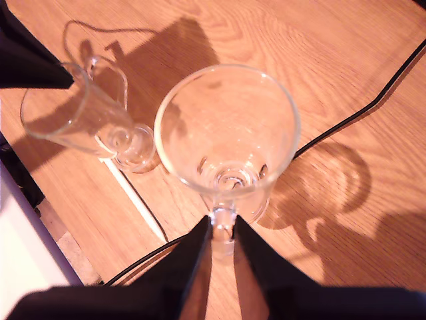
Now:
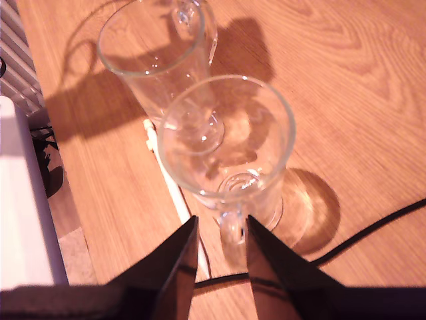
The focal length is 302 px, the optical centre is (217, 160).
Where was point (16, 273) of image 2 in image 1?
[34, 276]
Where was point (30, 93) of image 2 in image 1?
out of view
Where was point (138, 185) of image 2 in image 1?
[101, 191]
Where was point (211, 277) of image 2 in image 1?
[168, 241]
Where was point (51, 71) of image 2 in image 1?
[3, 113]
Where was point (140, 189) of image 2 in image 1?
[103, 193]
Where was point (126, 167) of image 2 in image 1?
[88, 180]
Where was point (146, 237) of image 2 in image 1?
[117, 227]
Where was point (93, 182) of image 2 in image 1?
[67, 197]
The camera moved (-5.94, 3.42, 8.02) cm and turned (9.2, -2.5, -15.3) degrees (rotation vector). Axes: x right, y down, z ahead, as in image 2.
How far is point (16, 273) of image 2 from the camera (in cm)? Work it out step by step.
In image 1: (34, 276)
Lens distortion: small
Without the rotation = (34, 276) rotated by (-9.2, 2.5, 15.3) degrees = (9, 276)
Shift in x = 9 - 16 = -7 px, too small to triangulate
Depth ~ 24.7 cm
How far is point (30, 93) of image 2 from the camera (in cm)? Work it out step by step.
In image 1: out of view, so can't triangulate
Depth ~ 109.0 cm
